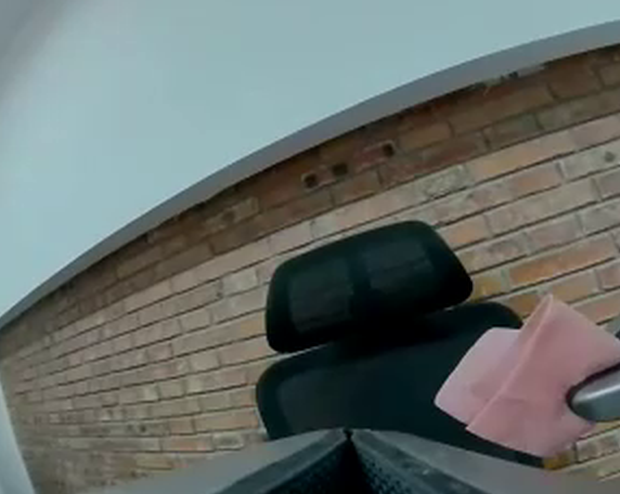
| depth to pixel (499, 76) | 63.5 cm |
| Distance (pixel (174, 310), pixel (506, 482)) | 104.3 cm |
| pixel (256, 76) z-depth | 73.1 cm |
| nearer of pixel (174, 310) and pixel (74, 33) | Pixel (174, 310) |
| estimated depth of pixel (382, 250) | 57.1 cm |
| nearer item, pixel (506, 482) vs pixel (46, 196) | Pixel (506, 482) |
